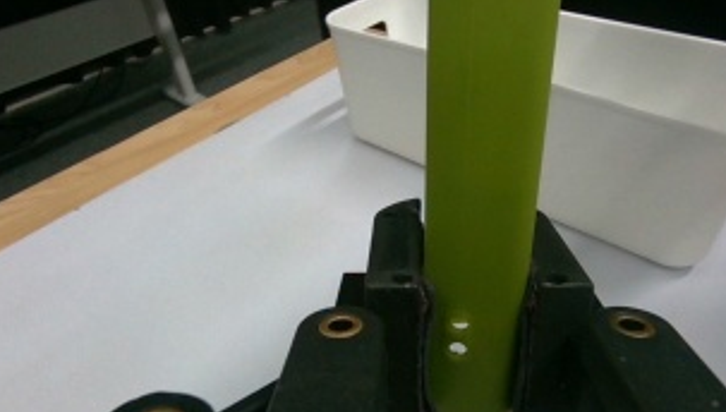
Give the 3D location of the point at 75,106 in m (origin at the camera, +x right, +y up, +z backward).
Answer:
(-1.025, 0.355, -1.958)

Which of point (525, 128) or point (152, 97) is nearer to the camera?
point (525, 128)

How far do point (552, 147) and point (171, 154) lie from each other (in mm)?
326

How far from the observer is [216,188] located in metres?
0.385

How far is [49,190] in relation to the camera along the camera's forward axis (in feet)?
1.447

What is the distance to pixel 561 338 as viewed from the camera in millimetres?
76

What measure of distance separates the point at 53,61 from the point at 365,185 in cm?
153.5

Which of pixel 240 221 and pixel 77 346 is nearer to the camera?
pixel 77 346

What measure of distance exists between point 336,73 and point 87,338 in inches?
12.83

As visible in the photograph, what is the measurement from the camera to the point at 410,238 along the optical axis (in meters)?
0.093

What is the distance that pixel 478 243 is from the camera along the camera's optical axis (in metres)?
0.073

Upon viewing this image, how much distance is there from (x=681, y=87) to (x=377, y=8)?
0.218 metres

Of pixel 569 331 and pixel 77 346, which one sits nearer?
pixel 569 331

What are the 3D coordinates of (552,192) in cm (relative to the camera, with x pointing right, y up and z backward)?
(11.3, 0.8, -30.1)

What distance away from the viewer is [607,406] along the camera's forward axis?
0.206 ft

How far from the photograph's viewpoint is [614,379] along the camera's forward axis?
0.061 metres

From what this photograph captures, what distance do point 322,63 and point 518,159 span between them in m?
0.522

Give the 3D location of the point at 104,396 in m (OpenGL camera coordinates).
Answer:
(-0.125, -0.093, -0.259)

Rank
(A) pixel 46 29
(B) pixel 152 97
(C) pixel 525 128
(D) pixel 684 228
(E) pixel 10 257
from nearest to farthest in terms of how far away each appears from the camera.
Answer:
(C) pixel 525 128 < (D) pixel 684 228 < (E) pixel 10 257 < (A) pixel 46 29 < (B) pixel 152 97

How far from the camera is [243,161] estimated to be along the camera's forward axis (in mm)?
409

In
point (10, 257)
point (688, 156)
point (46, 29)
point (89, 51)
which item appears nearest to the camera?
point (688, 156)

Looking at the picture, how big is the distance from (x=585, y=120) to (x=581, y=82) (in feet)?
0.324

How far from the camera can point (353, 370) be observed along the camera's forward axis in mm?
64
